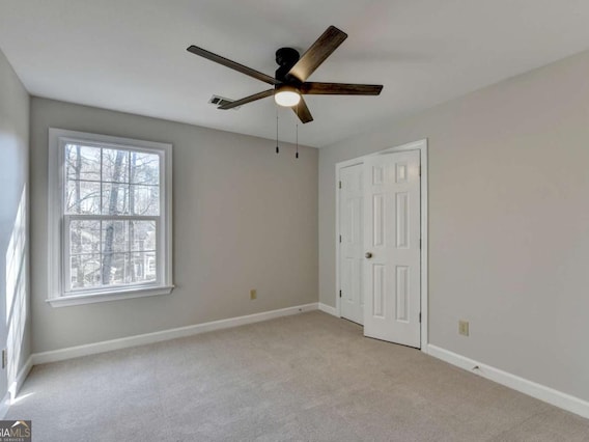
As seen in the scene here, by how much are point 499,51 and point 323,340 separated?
3.02 m

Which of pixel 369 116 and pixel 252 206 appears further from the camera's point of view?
pixel 252 206

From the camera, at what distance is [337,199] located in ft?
13.7

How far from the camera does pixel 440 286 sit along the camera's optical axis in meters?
2.87

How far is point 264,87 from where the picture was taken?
2536mm

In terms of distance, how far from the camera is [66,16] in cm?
170

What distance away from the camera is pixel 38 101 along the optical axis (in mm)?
2770

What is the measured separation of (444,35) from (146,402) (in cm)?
323

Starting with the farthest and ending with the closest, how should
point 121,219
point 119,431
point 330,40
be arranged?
1. point 121,219
2. point 119,431
3. point 330,40

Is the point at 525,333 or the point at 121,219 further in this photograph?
the point at 121,219

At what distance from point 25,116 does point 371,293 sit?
3808 millimetres

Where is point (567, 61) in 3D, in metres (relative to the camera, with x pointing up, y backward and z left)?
(1.13, -2.05, -1.94)

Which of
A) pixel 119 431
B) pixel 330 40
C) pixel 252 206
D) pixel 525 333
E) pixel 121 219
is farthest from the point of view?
pixel 252 206

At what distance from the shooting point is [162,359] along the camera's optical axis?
9.34ft

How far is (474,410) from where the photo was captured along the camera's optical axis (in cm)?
203

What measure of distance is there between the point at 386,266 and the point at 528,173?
5.23ft

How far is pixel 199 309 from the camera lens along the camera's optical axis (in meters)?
3.55

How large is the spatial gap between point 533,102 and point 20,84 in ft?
13.5

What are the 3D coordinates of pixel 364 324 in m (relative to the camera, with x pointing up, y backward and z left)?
(-1.22, -3.46, -0.83)

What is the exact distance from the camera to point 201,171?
356 cm

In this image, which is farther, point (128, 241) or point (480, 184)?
point (128, 241)

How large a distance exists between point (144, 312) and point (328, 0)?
330 centimetres

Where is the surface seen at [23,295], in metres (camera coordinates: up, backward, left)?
(-0.63, -2.51, 2.29)
